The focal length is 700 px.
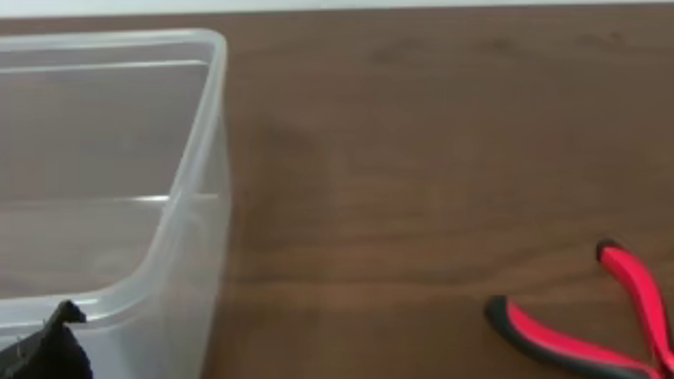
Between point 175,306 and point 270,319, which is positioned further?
point 270,319

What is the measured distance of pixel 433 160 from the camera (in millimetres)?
421

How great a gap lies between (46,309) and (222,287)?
14.3 cm

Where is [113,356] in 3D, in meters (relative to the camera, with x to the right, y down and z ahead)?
(-0.067, 0.050, 0.226)

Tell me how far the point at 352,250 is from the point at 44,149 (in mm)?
167

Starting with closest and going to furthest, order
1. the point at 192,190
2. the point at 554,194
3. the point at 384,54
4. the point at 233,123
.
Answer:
the point at 192,190, the point at 554,194, the point at 233,123, the point at 384,54

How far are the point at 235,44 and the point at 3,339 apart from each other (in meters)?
0.385

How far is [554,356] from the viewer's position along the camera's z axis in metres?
0.291

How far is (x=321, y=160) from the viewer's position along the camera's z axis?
0.429 m

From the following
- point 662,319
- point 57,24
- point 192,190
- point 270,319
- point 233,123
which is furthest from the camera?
point 57,24

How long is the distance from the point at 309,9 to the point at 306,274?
0.313 metres

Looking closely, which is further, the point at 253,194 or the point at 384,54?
the point at 384,54

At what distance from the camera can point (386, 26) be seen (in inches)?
22.54

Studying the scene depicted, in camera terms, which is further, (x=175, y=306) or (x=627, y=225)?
(x=627, y=225)

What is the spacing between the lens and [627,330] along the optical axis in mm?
306

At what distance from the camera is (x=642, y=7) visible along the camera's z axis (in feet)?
1.896

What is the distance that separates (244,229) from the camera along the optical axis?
15.07 inches

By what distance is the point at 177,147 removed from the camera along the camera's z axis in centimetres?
38.2

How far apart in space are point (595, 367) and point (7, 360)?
249mm

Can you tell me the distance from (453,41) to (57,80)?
305 mm

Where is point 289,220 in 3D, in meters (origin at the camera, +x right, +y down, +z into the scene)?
(-0.024, 0.016, 0.387)

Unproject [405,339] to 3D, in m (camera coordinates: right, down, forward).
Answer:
(0.031, 0.066, 0.315)

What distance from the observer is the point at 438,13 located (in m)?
0.587
